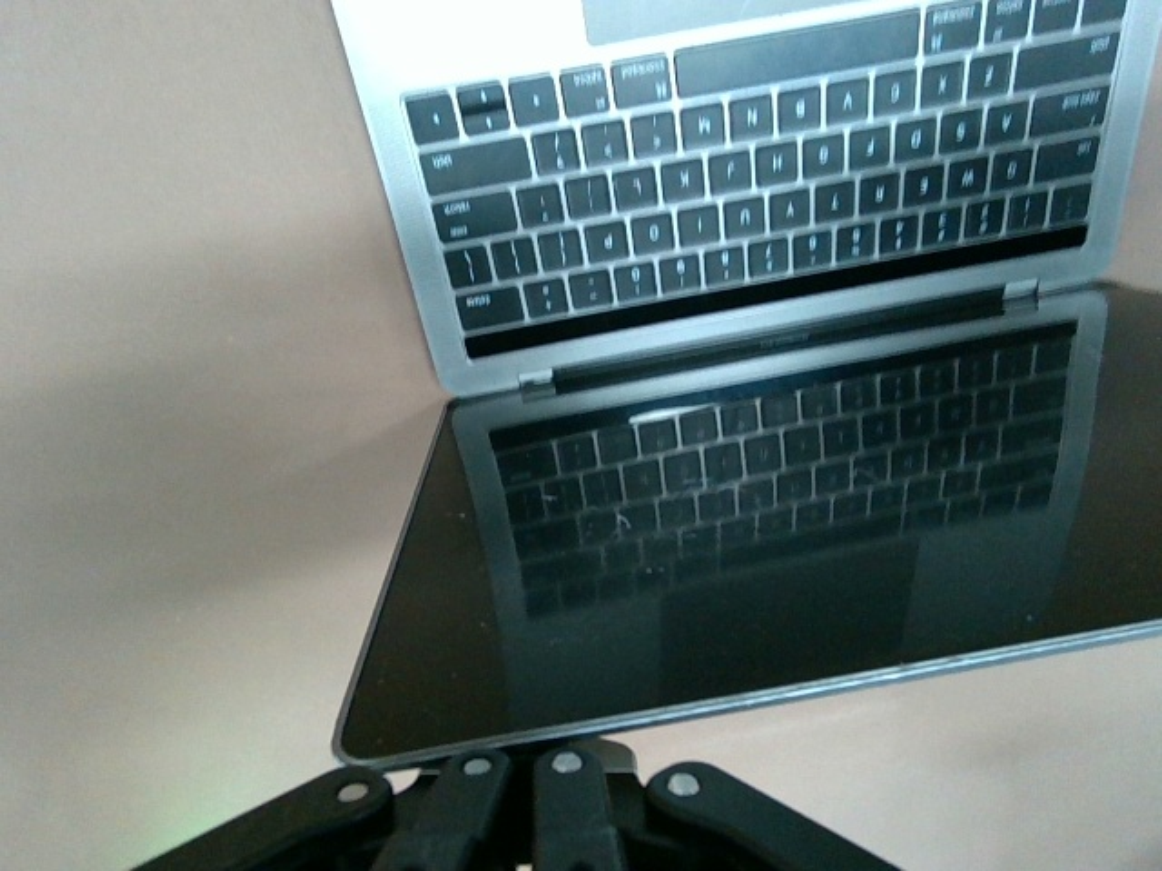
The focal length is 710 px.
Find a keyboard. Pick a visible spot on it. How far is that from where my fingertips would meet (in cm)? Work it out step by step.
Where the fingertips would meet: at (542, 709), depth ≈ 16.4 cm
Keyboard: at (614, 189), depth ≈ 27.6 cm
Forward = object depth - fingertip depth = 27.6 - 16.4 = 11.2 cm
Right of the fingertips ≈ 2.1 cm
Down from the fingertips ≈ -16.2 cm
Straight-line distance = √(forward² + right² + down²) = √(11.2² + 2.1² + (-16.2)²) = 19.8 cm
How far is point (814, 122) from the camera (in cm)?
27.2
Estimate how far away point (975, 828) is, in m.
0.519
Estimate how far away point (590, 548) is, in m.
0.187
